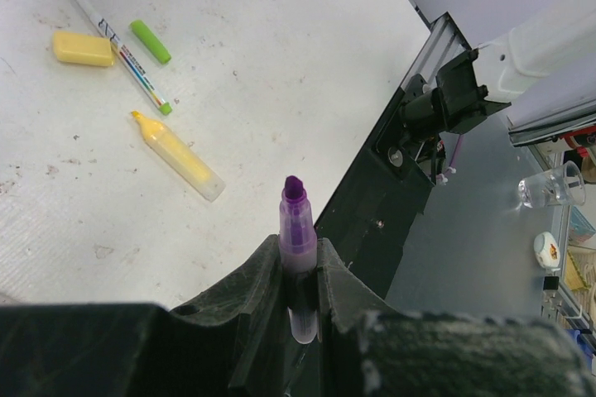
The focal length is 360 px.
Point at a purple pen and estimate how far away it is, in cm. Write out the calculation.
Pixel: (296, 231)
Endpoints: (281, 260), (316, 259)
Apparent size = √((316 - 281)² + (260 - 259)²) = 35 px
Real size ≈ 1.0 cm
Distance = focal length · real size / apparent size = 360 · 1.0 / 35 = 10.3 cm
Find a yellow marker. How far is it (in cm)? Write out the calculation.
Pixel: (162, 141)
Endpoints: (132, 112), (219, 193)
Apparent size = √((219 - 132)² + (193 - 112)²) = 119 px
Real size ≈ 10.4 cm
Distance = focal length · real size / apparent size = 360 · 10.4 / 119 = 31.5 cm
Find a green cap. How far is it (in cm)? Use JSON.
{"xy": [138, 28], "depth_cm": 32.9}
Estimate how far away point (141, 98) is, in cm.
32.6
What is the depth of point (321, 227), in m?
0.417
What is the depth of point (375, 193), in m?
0.480
